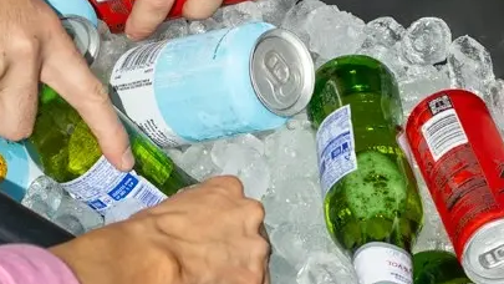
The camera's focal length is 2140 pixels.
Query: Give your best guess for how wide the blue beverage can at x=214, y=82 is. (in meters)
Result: roughly 0.07 m
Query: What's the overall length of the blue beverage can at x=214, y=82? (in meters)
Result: close to 0.13 m
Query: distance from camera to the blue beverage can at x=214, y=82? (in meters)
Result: It's about 1.36 m away.
